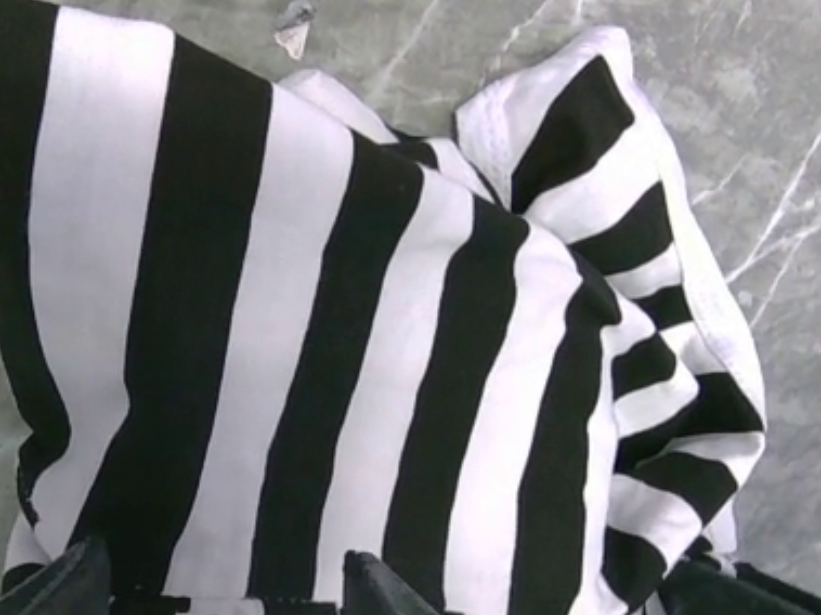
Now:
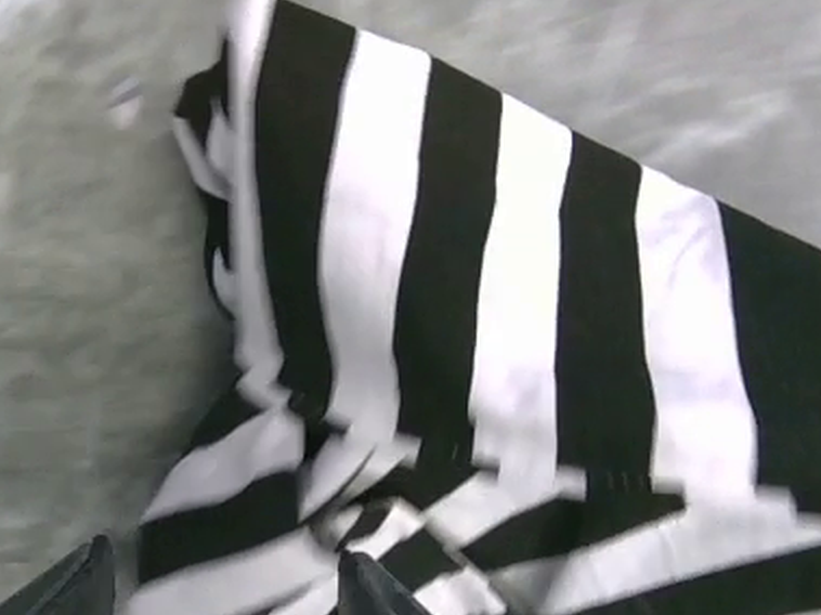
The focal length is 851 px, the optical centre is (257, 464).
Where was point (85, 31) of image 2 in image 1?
out of view
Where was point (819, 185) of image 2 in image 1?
out of view
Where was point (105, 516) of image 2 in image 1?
hidden
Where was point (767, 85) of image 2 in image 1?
out of view
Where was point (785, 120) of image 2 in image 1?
out of view
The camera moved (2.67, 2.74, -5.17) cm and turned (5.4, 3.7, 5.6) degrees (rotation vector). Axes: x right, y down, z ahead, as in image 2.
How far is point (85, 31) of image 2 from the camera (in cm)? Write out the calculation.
In image 1: out of view, so can't triangulate
Depth ≈ 24.6 cm
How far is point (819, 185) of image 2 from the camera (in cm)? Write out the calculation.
In image 1: out of view, so can't triangulate
Depth ≈ 47.4 cm
